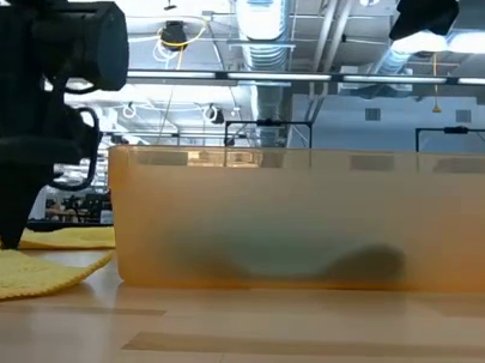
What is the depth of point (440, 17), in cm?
41.7
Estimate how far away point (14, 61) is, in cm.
34.1
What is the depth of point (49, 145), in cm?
30.3
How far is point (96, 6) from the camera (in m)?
0.349
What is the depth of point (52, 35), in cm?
32.9
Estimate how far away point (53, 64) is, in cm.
34.0
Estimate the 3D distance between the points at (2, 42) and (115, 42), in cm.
9.2
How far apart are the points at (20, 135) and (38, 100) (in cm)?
8.9
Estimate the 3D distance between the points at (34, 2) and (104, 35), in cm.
7.6
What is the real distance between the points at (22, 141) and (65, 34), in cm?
10.3
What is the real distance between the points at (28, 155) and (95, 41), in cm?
10.8
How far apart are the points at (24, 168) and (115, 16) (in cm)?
15.5
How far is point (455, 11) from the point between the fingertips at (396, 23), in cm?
10.6
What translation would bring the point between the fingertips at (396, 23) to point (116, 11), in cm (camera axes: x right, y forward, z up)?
-26.6, -3.5, -0.3
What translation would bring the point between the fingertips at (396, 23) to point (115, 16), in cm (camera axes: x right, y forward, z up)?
-26.6, -3.7, -0.8
